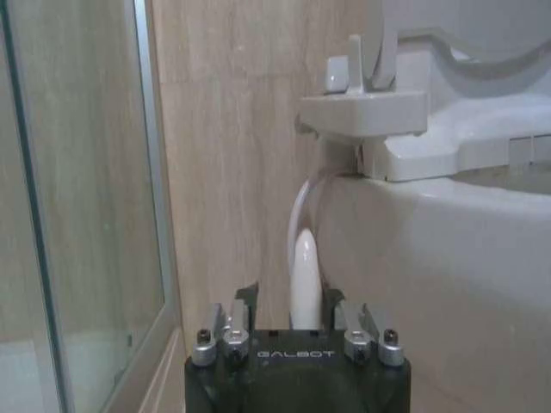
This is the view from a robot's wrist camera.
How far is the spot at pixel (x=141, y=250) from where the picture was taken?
67.9 centimetres
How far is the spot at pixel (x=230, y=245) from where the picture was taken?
71.2 centimetres
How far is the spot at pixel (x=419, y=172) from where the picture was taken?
32.0 centimetres
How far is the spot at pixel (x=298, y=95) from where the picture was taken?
70.7 centimetres
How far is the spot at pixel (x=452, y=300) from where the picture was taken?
23.6 centimetres
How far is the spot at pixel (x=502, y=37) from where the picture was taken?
37.7 centimetres
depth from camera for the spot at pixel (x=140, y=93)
67.7 centimetres
